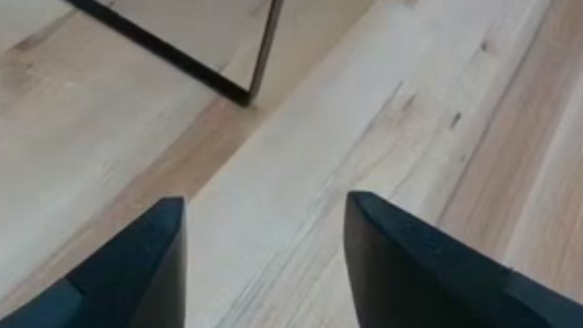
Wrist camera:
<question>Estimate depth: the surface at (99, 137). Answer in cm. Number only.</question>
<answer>30.3</answer>
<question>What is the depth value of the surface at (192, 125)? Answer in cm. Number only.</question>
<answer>32.4</answer>
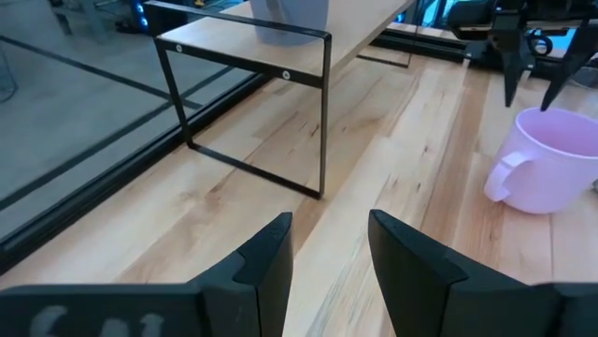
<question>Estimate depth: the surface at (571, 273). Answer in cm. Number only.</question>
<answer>28.2</answer>
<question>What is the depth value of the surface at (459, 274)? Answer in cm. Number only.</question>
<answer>6.1</answer>
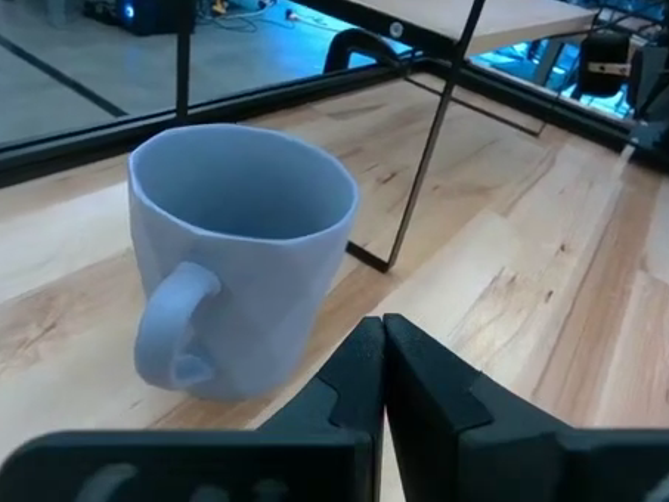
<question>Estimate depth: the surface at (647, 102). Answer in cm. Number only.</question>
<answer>42.3</answer>
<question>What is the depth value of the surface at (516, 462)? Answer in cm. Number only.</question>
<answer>4.4</answer>
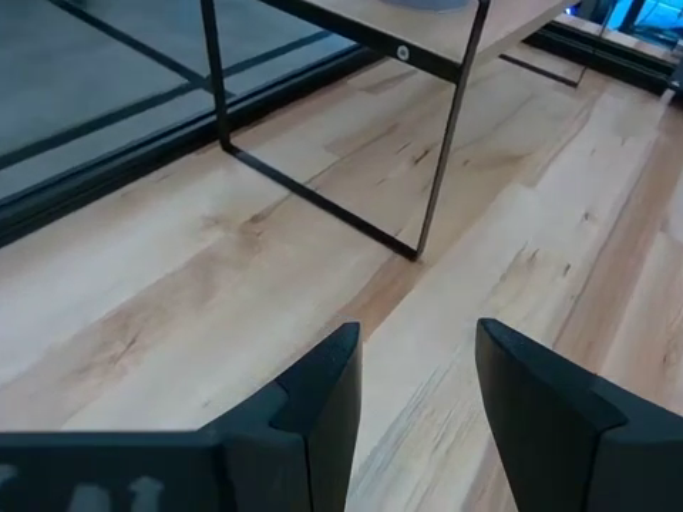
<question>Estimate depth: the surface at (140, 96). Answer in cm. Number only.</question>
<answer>203.9</answer>
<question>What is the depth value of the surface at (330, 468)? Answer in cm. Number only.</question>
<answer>7.0</answer>
